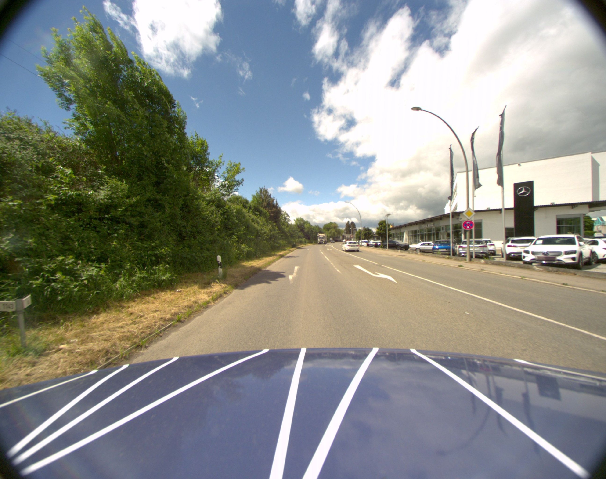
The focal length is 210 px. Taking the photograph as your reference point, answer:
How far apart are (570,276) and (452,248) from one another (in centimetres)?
969

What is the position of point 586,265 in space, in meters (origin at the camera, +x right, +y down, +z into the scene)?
(14.81, 1.22, 11.18)

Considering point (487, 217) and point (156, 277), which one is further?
point (487, 217)

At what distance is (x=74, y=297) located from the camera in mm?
4224

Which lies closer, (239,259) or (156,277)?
(156,277)

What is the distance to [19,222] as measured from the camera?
4.52 meters

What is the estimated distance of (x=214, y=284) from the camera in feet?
24.8

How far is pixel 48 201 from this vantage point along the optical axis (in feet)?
16.8

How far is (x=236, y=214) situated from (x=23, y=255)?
15.9m

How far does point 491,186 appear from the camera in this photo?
28455 mm

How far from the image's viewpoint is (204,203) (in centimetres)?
1320

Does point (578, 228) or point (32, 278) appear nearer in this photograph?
point (32, 278)

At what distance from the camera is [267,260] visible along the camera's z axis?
1632 cm

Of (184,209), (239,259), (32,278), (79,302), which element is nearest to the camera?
(32,278)

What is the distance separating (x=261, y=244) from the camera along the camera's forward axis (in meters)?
20.9

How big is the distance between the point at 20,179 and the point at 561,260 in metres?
19.2

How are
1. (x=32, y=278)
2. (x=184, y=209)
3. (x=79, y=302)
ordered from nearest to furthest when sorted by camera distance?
(x=32, y=278) < (x=79, y=302) < (x=184, y=209)

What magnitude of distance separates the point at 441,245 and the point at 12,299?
945 inches

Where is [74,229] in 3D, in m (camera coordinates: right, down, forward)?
(-6.02, -0.32, 5.59)

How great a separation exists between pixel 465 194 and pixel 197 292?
35.8 m

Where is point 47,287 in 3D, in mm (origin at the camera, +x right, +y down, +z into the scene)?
(-5302, 946, 4388)

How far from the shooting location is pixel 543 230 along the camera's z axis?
85.5ft

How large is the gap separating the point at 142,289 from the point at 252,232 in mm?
14241
